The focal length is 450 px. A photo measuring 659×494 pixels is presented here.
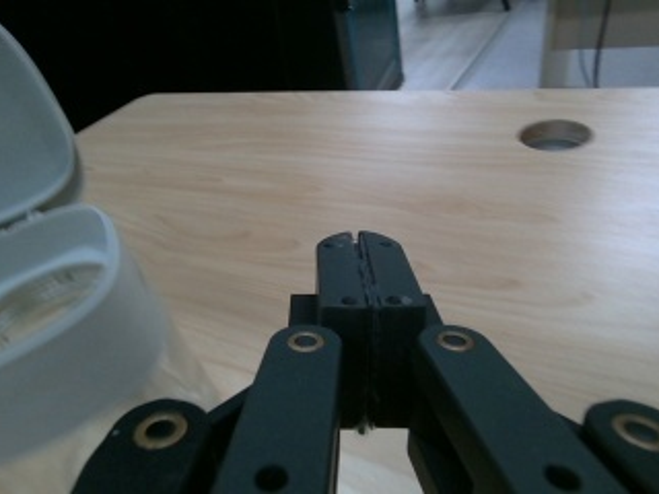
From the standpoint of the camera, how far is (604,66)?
49.88 inches

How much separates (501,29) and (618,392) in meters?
2.677

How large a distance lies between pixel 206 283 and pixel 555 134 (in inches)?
10.60

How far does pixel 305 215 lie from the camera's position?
31.6 centimetres

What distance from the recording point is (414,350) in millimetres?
74

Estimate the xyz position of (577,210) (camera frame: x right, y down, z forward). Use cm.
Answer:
(14.4, -2.1, 26.3)

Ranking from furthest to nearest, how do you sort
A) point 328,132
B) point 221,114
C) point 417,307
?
point 221,114 → point 328,132 → point 417,307

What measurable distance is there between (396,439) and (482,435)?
0.454ft

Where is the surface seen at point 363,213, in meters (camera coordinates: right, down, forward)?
(0.023, -0.023, 0.304)

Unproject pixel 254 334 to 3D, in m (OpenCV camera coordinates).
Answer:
(-0.040, 0.047, 0.238)

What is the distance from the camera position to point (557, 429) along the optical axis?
0.054 metres

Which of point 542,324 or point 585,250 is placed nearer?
point 542,324

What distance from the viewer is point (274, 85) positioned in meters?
1.307

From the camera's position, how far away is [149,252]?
321mm

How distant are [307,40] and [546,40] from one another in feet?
2.226

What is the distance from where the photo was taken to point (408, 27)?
280.9 centimetres

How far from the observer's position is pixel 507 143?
33.6cm

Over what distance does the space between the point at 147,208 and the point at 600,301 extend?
329 mm

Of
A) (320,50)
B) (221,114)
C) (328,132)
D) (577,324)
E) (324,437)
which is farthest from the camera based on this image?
(320,50)

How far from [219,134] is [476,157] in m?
0.266

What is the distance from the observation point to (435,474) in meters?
0.069

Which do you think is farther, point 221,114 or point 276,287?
point 221,114

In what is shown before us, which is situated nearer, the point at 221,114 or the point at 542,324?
the point at 542,324
